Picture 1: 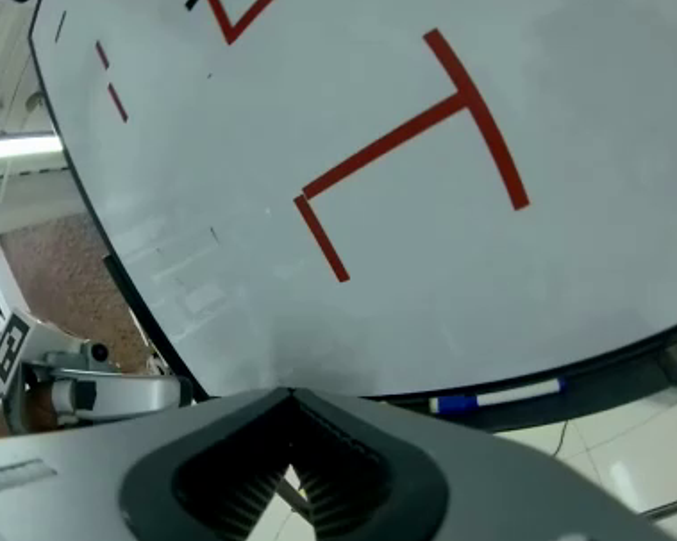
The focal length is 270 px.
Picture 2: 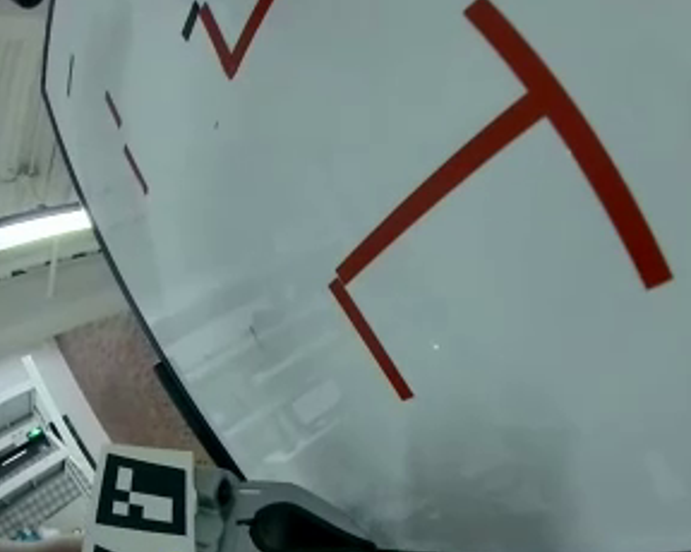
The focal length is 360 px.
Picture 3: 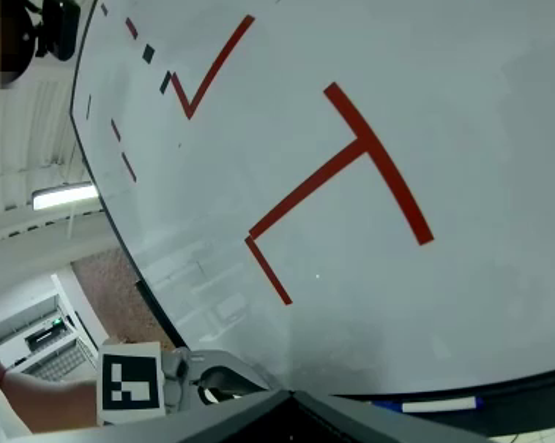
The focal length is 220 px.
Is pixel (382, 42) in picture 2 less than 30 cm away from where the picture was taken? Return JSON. {"result": true}
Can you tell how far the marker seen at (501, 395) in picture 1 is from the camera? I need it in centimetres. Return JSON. {"result_cm": 20.8}
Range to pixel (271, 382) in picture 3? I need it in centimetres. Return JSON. {"result_cm": 27.8}
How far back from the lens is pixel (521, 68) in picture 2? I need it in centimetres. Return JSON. {"result_cm": 11.8}
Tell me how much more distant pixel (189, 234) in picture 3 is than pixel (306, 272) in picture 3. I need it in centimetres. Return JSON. {"result_cm": 9.5}
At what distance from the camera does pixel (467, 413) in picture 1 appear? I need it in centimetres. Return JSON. {"result_cm": 21.7}
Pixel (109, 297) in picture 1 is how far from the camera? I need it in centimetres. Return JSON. {"result_cm": 317.1}
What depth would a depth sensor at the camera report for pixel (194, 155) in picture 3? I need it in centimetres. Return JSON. {"result_cm": 24.1}
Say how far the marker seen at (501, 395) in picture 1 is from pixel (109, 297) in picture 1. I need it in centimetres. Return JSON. {"result_cm": 461.1}
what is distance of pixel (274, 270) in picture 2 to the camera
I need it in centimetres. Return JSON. {"result_cm": 24.6}
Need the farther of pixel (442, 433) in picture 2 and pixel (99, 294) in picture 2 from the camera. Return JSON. {"result": "pixel (99, 294) in picture 2"}
